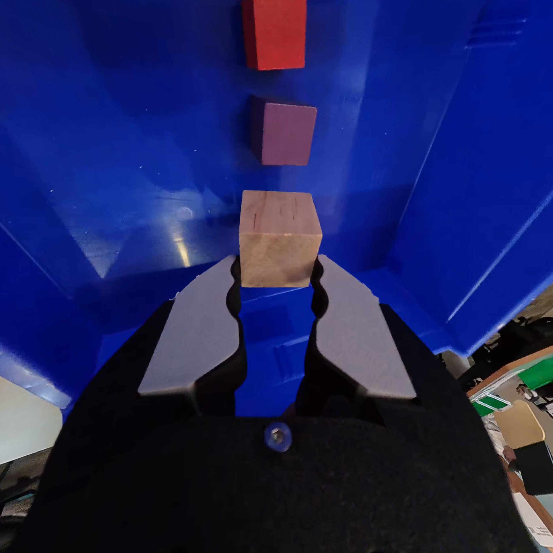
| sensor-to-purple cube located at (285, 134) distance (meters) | 0.107 |
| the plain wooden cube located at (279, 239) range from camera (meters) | 0.108 |
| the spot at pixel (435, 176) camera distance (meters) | 0.168 |
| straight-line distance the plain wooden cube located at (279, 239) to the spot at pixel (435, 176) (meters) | 0.140 |
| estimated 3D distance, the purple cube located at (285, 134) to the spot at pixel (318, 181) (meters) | 0.055 |
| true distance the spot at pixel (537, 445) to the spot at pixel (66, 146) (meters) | 2.456 |
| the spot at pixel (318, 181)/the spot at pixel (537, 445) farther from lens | spot at pixel (537, 445) |
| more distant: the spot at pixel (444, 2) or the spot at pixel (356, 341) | spot at pixel (444, 2) |
